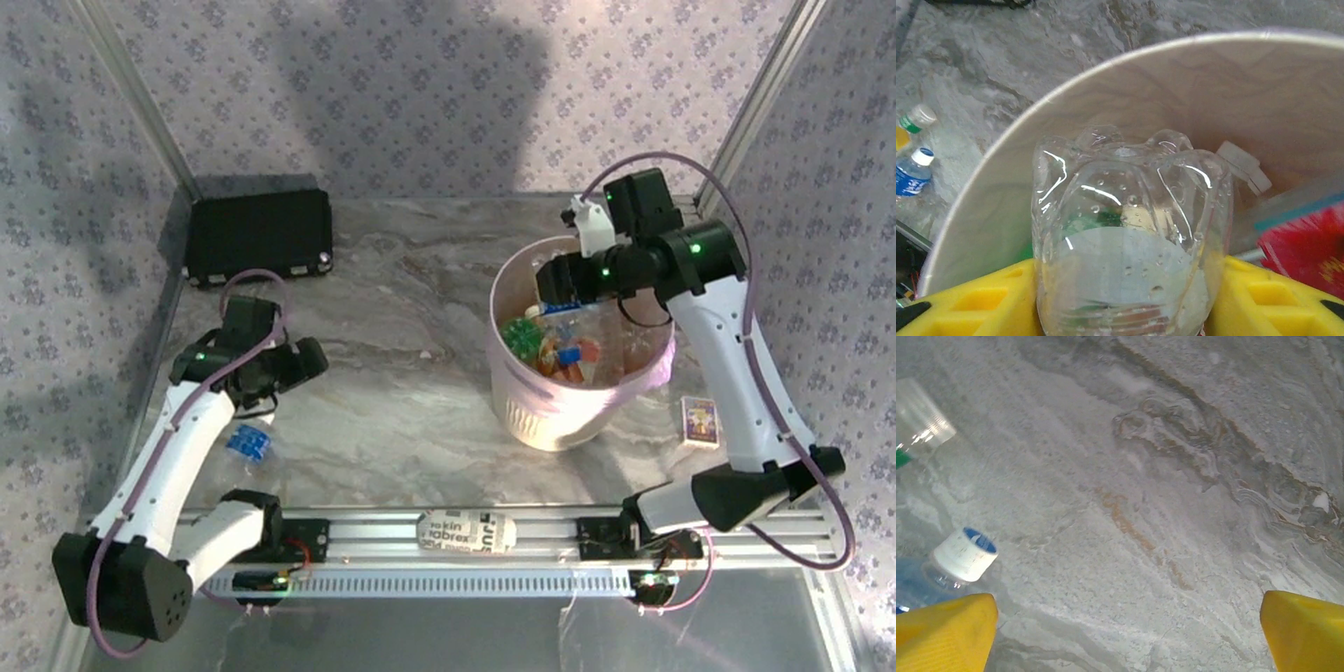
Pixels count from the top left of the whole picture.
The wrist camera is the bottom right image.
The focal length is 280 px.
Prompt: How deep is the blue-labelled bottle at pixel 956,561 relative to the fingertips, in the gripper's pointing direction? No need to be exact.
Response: ~6 centimeters

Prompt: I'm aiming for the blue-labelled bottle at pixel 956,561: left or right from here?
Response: left

